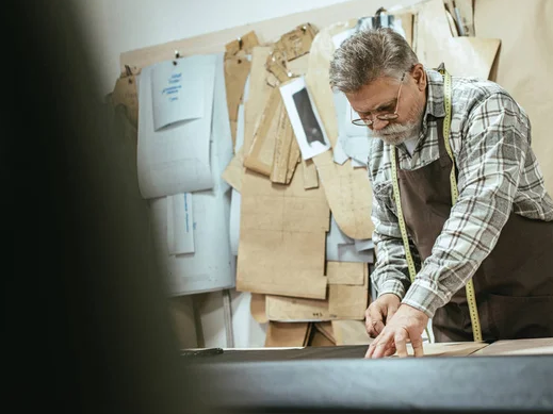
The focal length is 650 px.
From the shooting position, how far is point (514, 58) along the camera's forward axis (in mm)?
2225

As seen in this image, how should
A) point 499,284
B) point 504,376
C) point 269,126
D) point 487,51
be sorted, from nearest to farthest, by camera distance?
point 504,376 → point 499,284 → point 487,51 → point 269,126

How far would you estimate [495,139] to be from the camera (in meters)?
1.28

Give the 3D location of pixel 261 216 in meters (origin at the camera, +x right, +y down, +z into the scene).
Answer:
(-0.06, 0.04, 2.68)

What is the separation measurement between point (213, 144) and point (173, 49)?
523 mm

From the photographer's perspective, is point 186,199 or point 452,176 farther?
point 186,199

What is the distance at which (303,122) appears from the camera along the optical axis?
261 centimetres

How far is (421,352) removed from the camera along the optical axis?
3.79 ft

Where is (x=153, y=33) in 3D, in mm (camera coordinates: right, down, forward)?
(-581, -824, 3106)

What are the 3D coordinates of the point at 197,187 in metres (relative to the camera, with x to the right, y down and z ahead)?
(-0.34, -0.08, 2.83)

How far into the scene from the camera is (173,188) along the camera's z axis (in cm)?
287

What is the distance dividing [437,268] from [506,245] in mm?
272

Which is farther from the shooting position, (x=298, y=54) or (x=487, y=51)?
(x=298, y=54)

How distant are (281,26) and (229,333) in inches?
53.2

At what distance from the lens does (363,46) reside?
1409 millimetres

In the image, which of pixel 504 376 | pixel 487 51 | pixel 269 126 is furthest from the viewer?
pixel 269 126

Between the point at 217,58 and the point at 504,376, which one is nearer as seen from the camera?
the point at 504,376

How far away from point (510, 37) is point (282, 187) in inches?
40.4

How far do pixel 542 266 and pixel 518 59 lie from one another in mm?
1061

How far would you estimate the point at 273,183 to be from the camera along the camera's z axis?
8.80ft

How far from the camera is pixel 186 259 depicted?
2.84 metres

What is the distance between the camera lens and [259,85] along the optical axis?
2.74 metres

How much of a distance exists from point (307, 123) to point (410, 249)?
3.76ft
